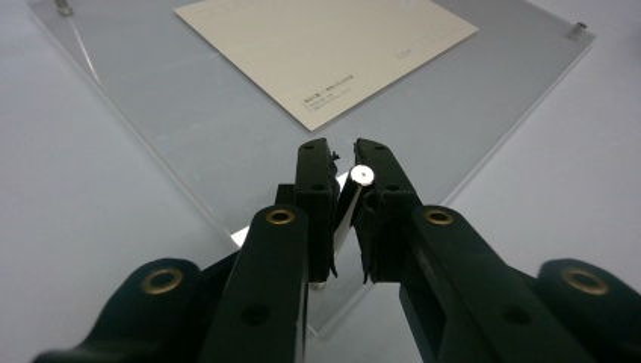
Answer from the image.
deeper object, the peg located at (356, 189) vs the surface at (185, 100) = the surface at (185, 100)
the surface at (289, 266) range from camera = 0.06 meters
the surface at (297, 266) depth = 0.06 meters
